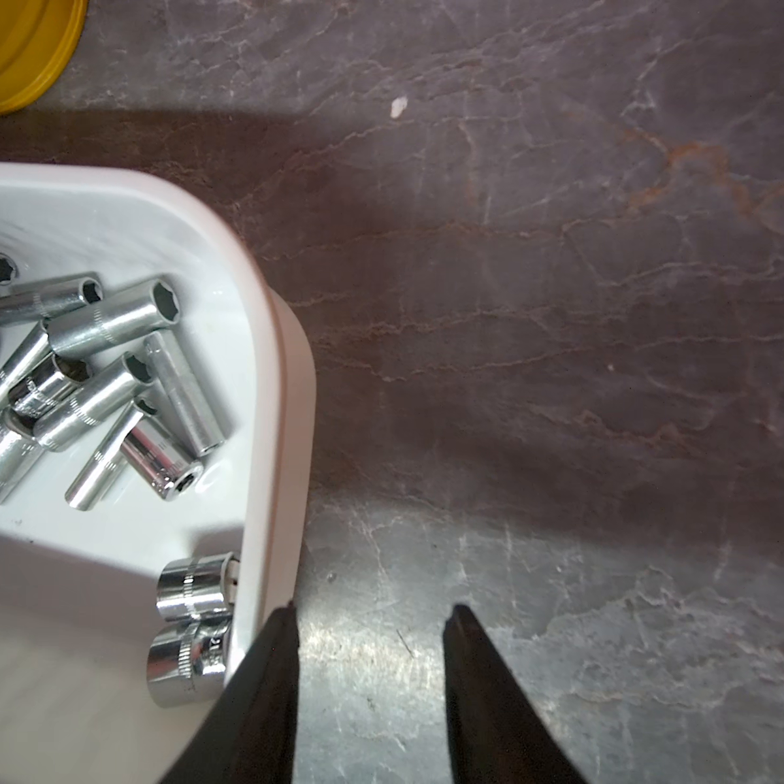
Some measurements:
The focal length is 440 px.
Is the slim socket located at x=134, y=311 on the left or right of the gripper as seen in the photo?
left

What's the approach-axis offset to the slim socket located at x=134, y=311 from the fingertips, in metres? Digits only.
0.096

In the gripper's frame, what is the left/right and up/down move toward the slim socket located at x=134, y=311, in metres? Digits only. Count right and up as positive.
(-0.087, 0.037)

